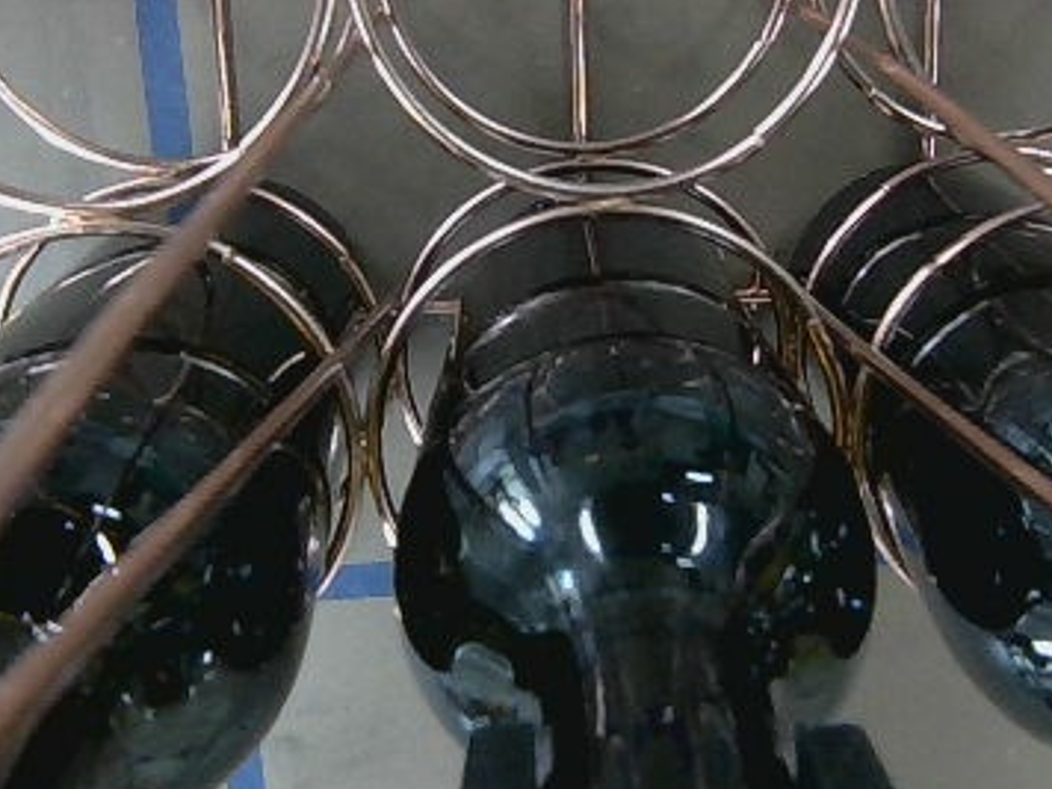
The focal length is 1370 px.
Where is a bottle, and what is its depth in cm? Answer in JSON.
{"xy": [633, 548], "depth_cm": 17.6}
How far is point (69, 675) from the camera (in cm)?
17.1
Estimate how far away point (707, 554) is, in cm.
17.5
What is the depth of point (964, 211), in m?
0.284
